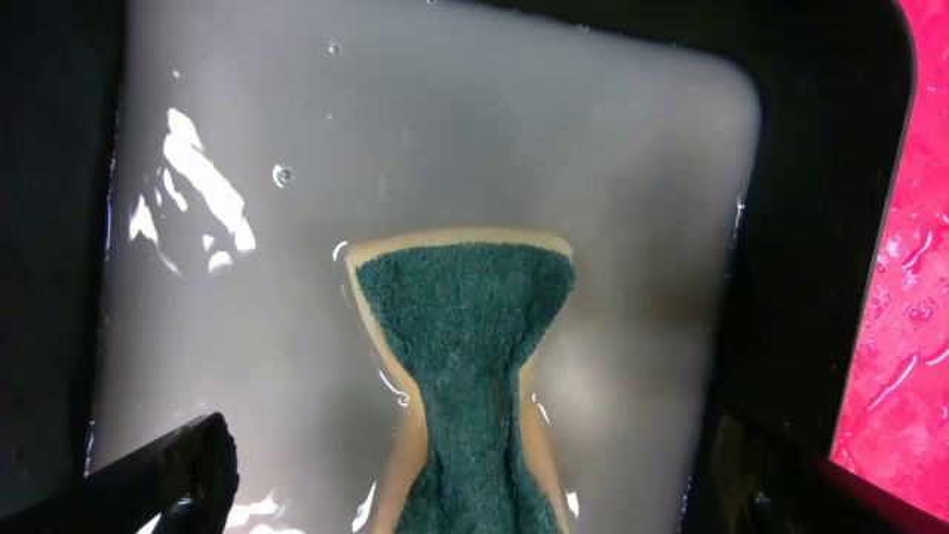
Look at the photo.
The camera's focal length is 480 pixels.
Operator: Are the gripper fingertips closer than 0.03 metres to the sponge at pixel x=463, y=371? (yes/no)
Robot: Yes.
